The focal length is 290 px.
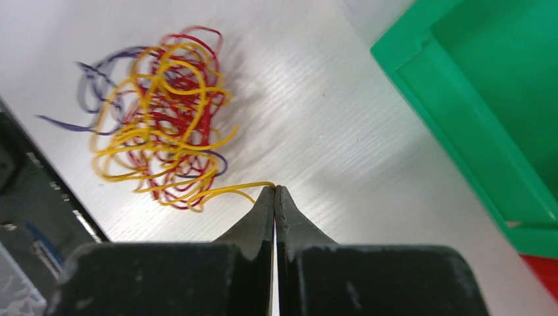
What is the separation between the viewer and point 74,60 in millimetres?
225

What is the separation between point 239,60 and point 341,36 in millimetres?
66

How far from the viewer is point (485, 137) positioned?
0.117m

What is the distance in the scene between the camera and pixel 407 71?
0.413 feet

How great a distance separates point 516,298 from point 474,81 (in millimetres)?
130

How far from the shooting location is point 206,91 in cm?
17.1

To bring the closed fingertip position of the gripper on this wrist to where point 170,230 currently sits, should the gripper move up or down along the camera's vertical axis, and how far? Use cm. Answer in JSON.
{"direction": "down", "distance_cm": 4.1}

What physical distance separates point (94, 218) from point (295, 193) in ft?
0.630

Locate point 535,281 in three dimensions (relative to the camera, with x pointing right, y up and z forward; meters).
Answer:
(0.147, -0.070, 0.161)

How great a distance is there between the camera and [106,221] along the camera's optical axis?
0.253 metres

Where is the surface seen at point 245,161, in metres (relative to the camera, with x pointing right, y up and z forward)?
(-0.023, -0.002, 0.199)

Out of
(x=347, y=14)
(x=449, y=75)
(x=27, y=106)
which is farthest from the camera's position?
(x=27, y=106)

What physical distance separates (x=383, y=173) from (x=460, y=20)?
9.0 centimetres

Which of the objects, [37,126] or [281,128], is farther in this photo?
[37,126]

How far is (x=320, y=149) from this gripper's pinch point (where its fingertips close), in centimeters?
4.9

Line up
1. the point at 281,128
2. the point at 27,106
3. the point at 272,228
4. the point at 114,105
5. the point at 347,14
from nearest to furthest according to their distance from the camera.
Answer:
the point at 272,228, the point at 347,14, the point at 281,128, the point at 114,105, the point at 27,106

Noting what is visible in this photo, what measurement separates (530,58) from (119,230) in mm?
308

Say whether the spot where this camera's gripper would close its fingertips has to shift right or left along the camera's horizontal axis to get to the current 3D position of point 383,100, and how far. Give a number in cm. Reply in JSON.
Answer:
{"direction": "right", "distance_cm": 6.3}

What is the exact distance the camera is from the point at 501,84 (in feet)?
0.475

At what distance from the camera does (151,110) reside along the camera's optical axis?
0.184 metres

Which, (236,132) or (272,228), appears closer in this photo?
(272,228)

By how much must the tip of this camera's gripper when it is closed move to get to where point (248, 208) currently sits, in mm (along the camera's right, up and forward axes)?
(-19, -19, 57)

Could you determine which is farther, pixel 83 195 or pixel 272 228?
pixel 83 195

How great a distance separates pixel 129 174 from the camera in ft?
0.715

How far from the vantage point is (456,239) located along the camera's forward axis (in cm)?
16.9

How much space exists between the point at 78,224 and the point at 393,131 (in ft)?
0.919

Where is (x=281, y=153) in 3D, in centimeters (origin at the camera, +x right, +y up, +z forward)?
(0.3, 0.4, 19.0)
